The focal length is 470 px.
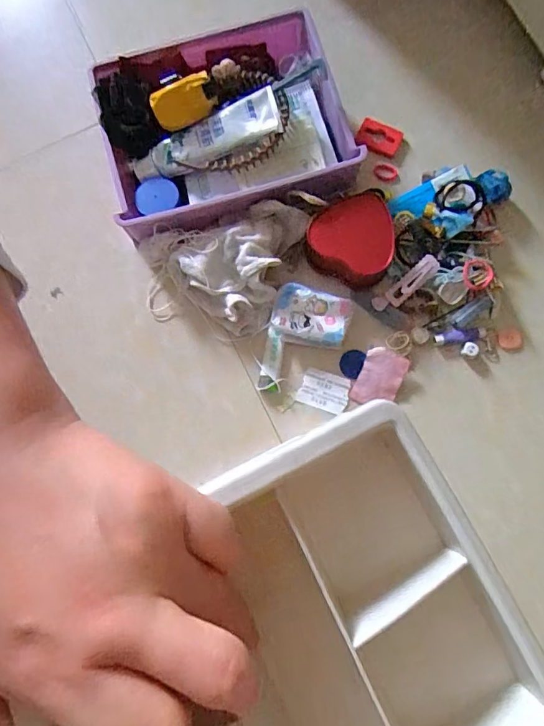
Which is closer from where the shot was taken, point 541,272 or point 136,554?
point 136,554

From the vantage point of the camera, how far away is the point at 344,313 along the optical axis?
1.628 ft

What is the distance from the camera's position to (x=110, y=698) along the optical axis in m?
0.140

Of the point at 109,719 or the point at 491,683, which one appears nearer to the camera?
the point at 109,719

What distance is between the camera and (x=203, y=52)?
53.1 centimetres

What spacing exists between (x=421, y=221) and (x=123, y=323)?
0.350m

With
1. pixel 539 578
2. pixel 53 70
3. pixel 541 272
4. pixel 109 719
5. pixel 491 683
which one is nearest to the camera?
pixel 109 719

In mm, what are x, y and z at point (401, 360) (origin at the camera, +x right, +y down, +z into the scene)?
(137, -2, 494)

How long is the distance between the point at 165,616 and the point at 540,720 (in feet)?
0.589

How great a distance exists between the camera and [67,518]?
15.6 centimetres

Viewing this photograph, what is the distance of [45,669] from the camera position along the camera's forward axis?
0.465 feet

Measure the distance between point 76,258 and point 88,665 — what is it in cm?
49.4

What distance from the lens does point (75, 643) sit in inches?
5.61

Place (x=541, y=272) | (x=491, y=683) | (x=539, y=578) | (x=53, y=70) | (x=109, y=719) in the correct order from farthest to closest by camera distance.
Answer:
1. (x=53, y=70)
2. (x=541, y=272)
3. (x=539, y=578)
4. (x=491, y=683)
5. (x=109, y=719)

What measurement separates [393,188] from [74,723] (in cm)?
54.1

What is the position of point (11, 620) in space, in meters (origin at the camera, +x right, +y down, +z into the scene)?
(-0.080, 0.079, 0.144)

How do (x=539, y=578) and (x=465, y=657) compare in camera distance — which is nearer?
(x=465, y=657)

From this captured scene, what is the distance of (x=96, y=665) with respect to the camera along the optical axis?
0.466 ft

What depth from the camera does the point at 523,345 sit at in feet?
1.677

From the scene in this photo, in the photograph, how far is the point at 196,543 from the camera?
0.569ft

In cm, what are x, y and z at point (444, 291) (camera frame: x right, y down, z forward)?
(18.4, -7.6, 50.1)

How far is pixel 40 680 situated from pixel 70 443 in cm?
7.4
